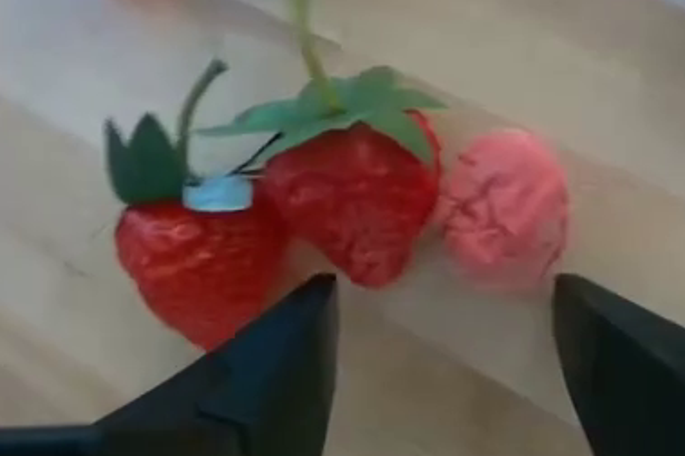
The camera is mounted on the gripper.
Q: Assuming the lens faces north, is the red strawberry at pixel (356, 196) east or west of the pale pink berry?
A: west
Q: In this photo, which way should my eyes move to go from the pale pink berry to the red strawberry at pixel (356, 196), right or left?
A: left
